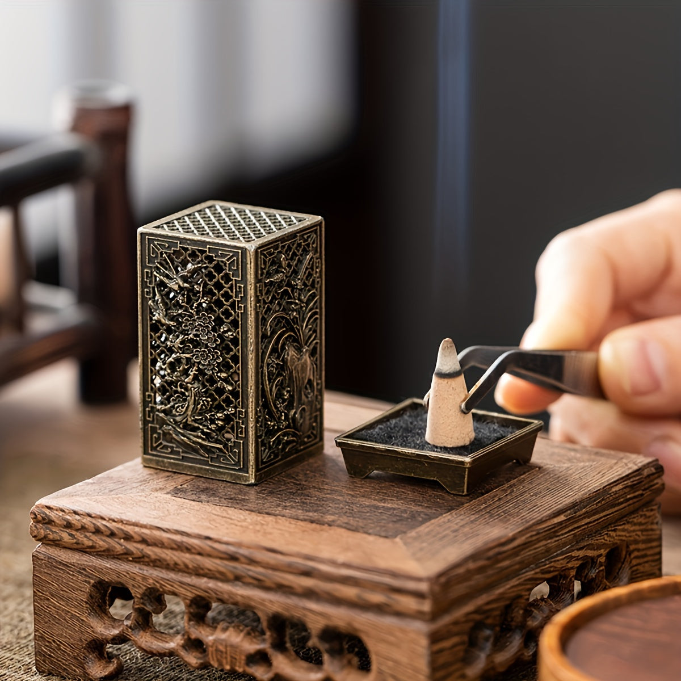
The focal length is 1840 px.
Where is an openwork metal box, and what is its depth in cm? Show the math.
Pixel: (230, 340)
Endpoints: (228, 479), (234, 205)
Size in pixels = sqrt((234 - 228)**2 + (479 - 205)**2) = 274 px
Real size ~ 6.6 cm
Distance = focal length * real size / size in pixels = 1840 * 6.6 / 274 = 44.3 cm
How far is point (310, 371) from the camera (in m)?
0.455
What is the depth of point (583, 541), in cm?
43.2
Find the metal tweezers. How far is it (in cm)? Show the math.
Pixel: (532, 370)
Endpoints: (461, 367), (597, 371)
Size in pixels = sqrt((597 - 461)**2 + (371 - 367)**2) = 136 px
Real size ~ 3.6 cm
Distance = focal length * real size / size in pixels = 1840 * 3.6 / 136 = 48.7 cm
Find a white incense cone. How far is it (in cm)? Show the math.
Pixel: (447, 402)
Endpoints: (446, 338), (449, 446)
Size in pixels = sqrt((449 - 446)**2 + (446 - 338)**2) = 108 px
Real size ~ 2.5 cm
Distance = focal length * real size / size in pixels = 1840 * 2.5 / 108 = 42.6 cm
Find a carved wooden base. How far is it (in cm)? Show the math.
Pixel: (336, 566)
Endpoints: (36, 585), (656, 542)
Size in pixels = sqrt((656 - 36)**2 + (585 - 542)**2) = 621 px
Real size ~ 14.1 cm
Distance = focal length * real size / size in pixels = 1840 * 14.1 / 621 = 41.8 cm
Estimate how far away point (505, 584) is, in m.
0.408
